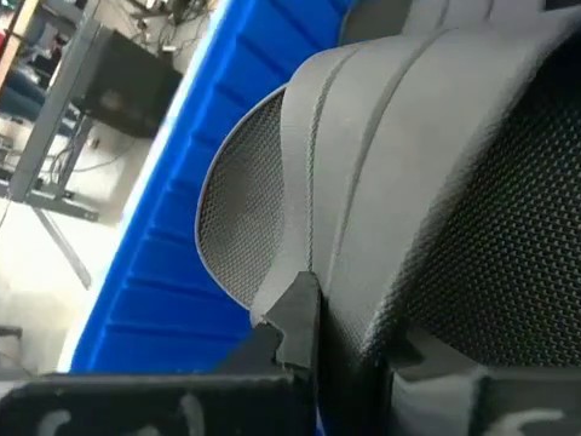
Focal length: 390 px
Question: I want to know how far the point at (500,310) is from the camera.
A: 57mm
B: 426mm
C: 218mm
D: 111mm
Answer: D

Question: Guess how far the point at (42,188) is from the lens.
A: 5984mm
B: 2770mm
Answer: B

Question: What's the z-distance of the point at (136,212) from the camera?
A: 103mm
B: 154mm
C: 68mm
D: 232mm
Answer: D

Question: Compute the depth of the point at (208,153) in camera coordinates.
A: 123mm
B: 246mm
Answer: B

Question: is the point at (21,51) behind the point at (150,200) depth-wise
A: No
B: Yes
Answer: B

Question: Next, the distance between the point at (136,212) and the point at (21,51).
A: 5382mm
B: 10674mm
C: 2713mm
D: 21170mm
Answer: C

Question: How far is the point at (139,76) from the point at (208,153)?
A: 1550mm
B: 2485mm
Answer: B

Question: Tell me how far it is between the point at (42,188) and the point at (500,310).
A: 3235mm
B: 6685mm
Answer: A

